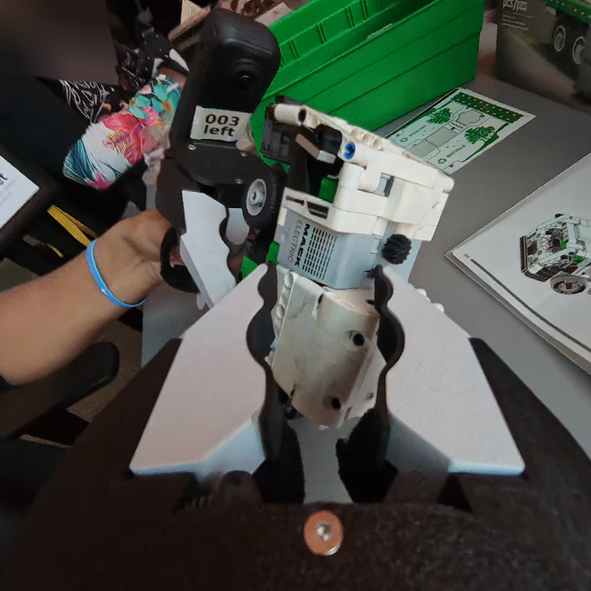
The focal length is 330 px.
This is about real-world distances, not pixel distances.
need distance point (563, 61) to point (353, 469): I'd say 41.1 cm.
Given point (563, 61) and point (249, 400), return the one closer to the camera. Point (249, 400) is in front.
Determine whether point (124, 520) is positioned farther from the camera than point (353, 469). no
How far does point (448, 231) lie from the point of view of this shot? Maybe 29.7 cm.
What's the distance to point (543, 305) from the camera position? It's roughly 22.2 cm from the lens.
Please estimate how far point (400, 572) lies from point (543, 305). roughly 24.6 cm
